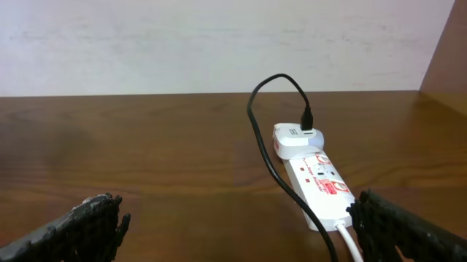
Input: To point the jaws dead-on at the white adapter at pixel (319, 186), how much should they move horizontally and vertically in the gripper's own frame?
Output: 11.0 centimetres right, 11.7 centimetres down
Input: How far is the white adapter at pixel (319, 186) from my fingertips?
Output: 23.4 centimetres
